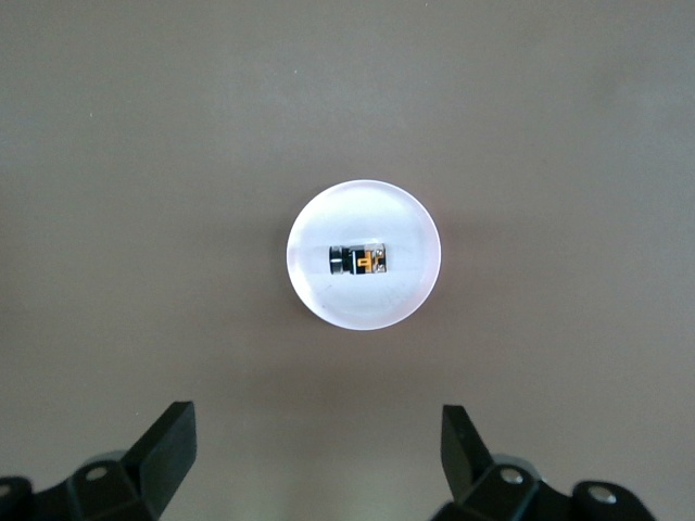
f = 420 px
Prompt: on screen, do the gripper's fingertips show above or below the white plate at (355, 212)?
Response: The gripper's fingertips appear below the white plate at (355, 212) in the image.

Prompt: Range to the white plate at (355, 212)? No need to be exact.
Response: The depth is 20 in.

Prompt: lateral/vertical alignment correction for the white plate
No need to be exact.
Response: Go 1 in right and 3 in up.

